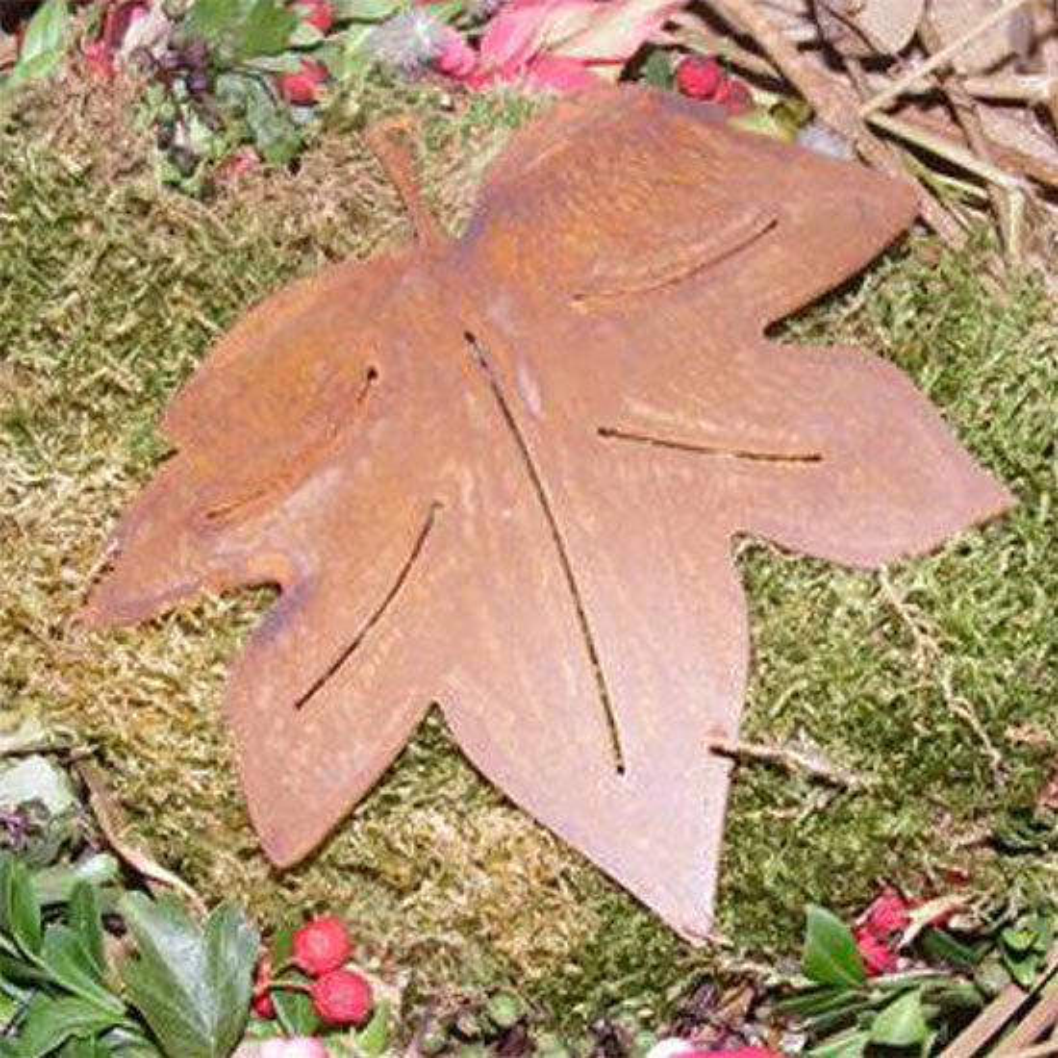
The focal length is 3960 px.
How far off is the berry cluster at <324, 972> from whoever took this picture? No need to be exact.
63 cm.

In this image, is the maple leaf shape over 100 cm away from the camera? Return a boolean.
False

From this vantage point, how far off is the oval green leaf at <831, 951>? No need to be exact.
63 cm.

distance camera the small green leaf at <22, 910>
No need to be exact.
63 cm.

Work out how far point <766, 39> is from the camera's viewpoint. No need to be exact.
69 cm.

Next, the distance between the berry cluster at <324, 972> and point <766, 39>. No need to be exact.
18 cm.

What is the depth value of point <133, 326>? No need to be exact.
65 cm.

